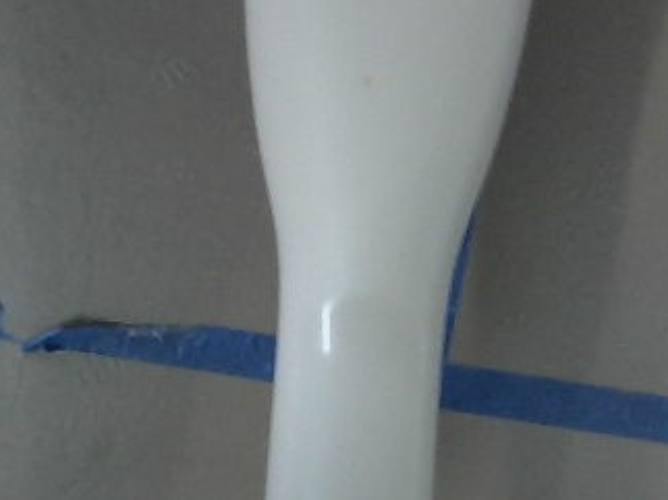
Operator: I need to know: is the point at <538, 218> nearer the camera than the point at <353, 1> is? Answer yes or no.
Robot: no
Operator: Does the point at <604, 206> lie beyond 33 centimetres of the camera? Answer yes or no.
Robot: no
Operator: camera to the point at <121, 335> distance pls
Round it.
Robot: about 19 centimetres
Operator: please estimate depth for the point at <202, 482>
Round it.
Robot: about 20 centimetres
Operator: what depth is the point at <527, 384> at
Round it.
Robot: about 19 centimetres
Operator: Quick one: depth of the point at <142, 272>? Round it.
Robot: about 19 centimetres
